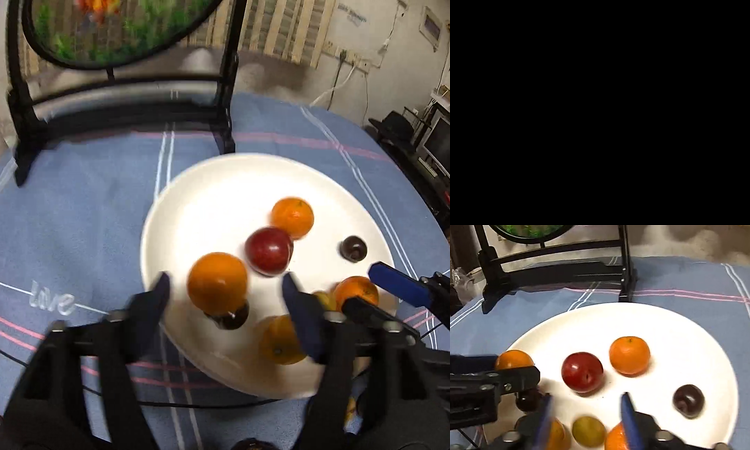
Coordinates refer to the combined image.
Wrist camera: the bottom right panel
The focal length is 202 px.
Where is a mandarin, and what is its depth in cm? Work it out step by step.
Location: (629, 355)
Endpoints: (609, 356), (651, 356)
Size in the image = 651 - 609 = 42 px
Real size ≈ 4.4 cm
Distance = focal length * real size / size in the image = 202 * 4.4 / 42 = 21.2 cm
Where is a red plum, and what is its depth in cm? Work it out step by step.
Location: (582, 371)
Endpoints: (579, 352), (586, 394)
Size in the image = sqrt((586 - 579)^2 + (394 - 352)^2) = 43 px
Real size ≈ 4.1 cm
Distance = focal length * real size / size in the image = 202 * 4.1 / 43 = 19.3 cm
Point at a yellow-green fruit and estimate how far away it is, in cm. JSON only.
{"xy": [589, 431], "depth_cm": 15.4}
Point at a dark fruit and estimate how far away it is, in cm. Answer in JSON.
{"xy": [688, 400], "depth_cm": 15.2}
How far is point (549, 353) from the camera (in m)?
0.26
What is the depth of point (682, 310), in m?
0.28
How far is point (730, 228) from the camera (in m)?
0.62
